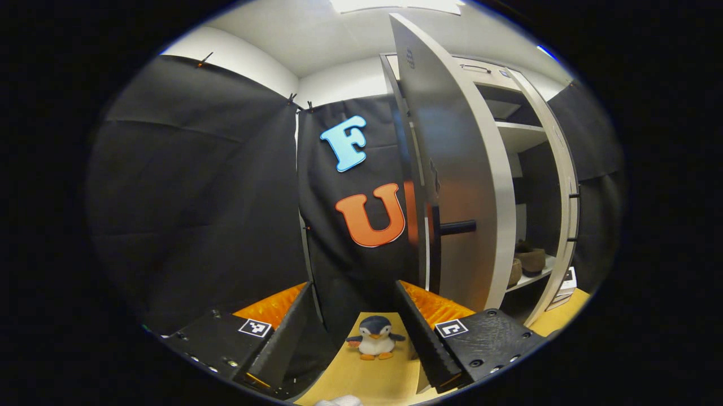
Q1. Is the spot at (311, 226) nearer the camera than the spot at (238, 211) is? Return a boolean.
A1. False

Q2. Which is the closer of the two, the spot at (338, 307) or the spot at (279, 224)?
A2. The spot at (279, 224)

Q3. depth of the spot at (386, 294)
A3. 868 millimeters

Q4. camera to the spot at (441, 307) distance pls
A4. 85 millimeters

